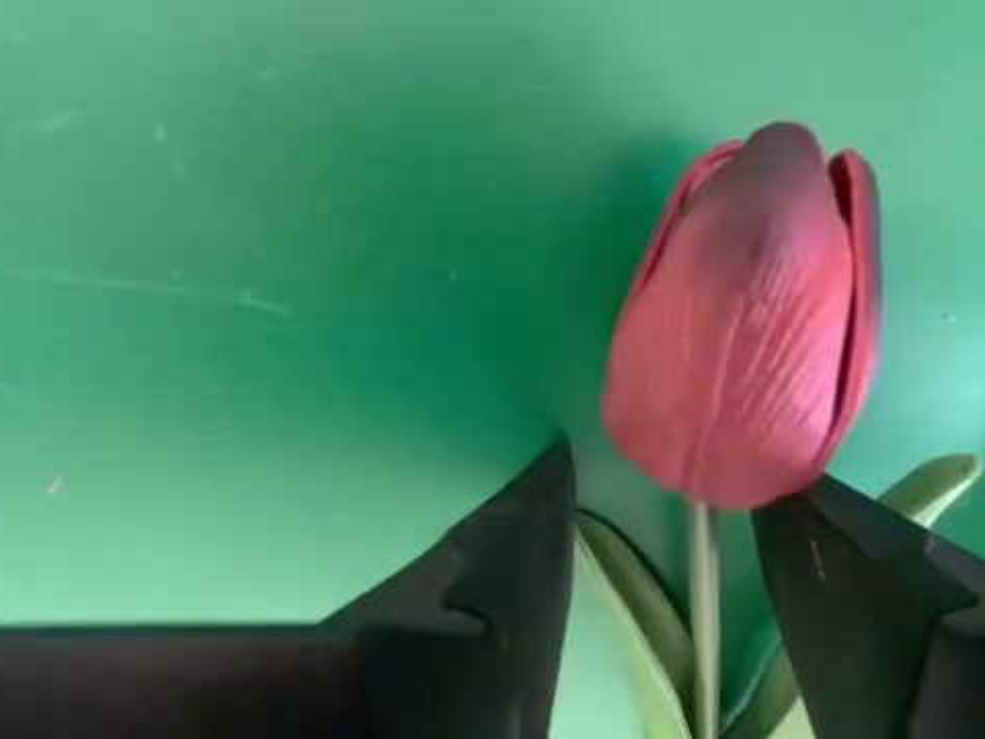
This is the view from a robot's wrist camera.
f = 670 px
Question: Which side should I shove the dull pink-red tulip at 745,308 from, right or left, so it slides out of the frame across the more distant side edge?
A: left
B: right
Answer: B

Question: Pushing a blind up over this picture from the bottom, which disappears first: the stem at 702,596 or the dull pink-red tulip at 745,308?
A: the dull pink-red tulip
B: the stem
Answer: B

Question: If only the right half of the picture were blacked out, would the stem at 702,596 be mostly blacked out too?
A: yes
B: no
Answer: A

